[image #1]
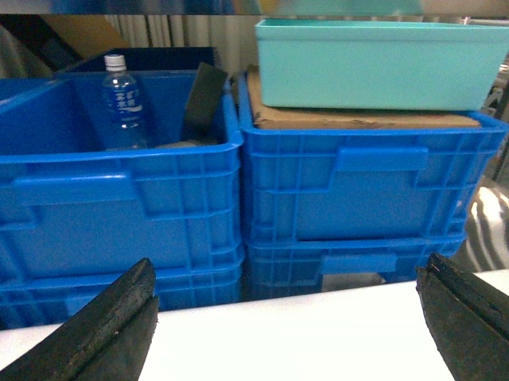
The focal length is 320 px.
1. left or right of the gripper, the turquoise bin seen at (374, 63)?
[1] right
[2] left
[1] right
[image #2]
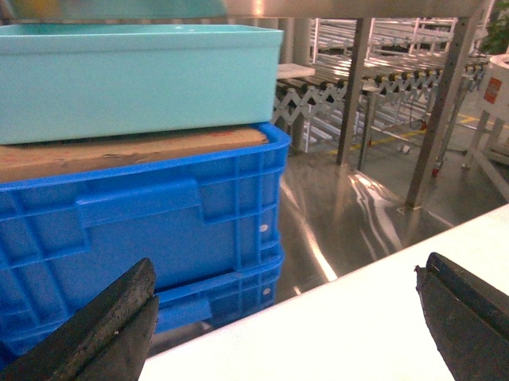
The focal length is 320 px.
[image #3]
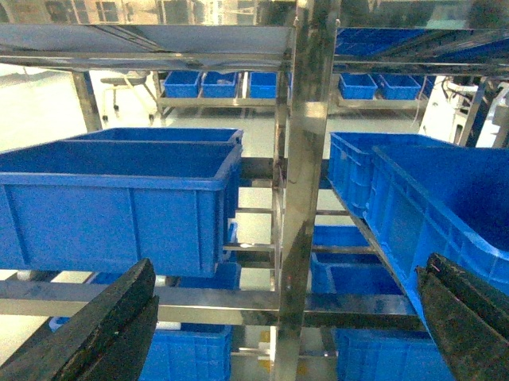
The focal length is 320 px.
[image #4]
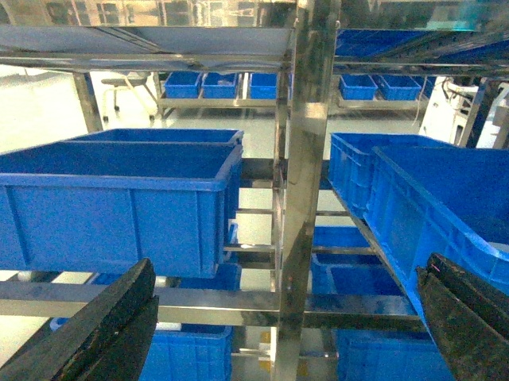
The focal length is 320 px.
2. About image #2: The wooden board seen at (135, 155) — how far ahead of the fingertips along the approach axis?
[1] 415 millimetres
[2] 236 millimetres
[2] 236 millimetres
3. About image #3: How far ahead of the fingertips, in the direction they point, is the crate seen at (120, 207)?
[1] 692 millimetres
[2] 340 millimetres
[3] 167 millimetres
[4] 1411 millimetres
[2] 340 millimetres
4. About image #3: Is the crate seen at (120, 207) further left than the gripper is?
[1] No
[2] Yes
[2] Yes
